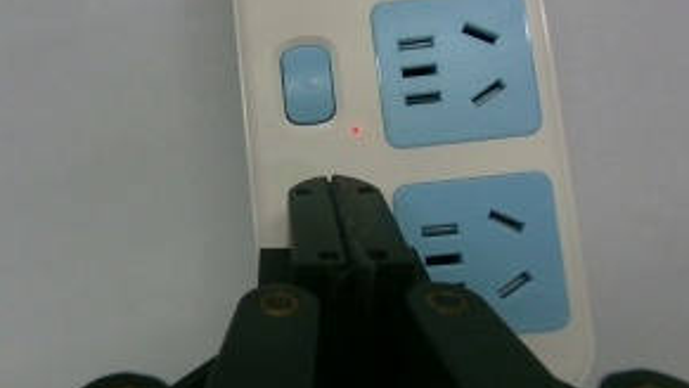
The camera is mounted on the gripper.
Q1. Is a gripper opening of 1 in wide enough to fit around the blue switch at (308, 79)? Write 1 for yes and 0 for no.
A1. 1

Q2. For the blue switch at (308, 79) to reach the location of the white power strip at (398, 83), what distances along the camera's left/right, up/down and forward/back are needed?
A2. Right 0.8 in; down 0.1 in; back 0.1 in.

